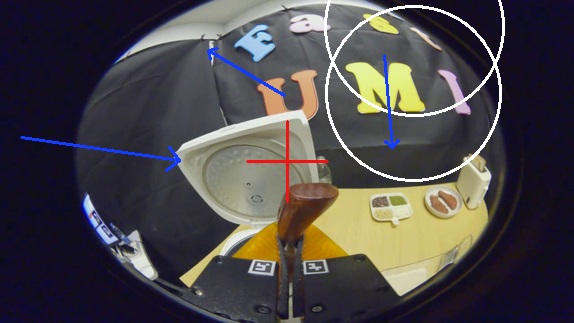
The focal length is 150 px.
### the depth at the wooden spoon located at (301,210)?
0.078 meters

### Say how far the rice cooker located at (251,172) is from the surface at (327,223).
0.401 meters

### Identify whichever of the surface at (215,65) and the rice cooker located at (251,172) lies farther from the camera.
the surface at (215,65)

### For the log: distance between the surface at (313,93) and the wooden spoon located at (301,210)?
0.684 meters

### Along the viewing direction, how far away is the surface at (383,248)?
0.278 meters

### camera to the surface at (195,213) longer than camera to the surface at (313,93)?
yes

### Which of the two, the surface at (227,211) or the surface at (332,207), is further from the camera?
the surface at (332,207)

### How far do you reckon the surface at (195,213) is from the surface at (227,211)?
0.815 meters

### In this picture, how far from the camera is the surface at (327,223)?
0.466 meters

